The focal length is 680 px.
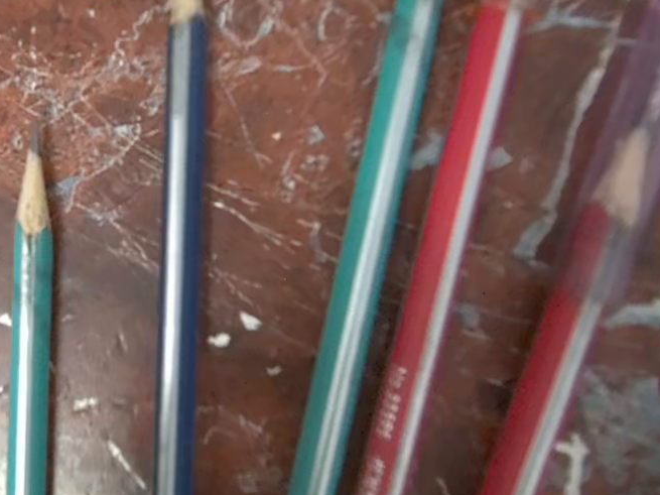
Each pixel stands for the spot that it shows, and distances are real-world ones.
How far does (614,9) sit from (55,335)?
10.6 cm

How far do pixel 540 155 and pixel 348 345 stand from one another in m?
0.043

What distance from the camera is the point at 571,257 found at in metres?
0.123

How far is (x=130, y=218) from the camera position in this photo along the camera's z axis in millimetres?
120

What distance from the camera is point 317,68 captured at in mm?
123

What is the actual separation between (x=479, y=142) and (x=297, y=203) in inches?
1.15

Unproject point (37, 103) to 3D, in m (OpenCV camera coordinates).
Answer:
(-0.054, -0.025, 0.117)

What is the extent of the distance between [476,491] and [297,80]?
0.070 metres

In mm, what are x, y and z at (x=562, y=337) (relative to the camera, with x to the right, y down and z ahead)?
(32, 12, 122)

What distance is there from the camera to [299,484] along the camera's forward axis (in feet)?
0.397

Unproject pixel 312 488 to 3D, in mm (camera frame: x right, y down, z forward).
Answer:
(-4, 36, 120)

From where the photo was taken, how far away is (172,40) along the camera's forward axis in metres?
0.116

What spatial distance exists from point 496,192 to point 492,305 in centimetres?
1.7

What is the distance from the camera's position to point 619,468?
0.131 m

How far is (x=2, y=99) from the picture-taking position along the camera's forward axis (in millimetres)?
116

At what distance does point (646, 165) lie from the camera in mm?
123

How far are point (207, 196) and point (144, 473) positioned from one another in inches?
1.88

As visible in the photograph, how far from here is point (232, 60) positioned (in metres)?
0.121
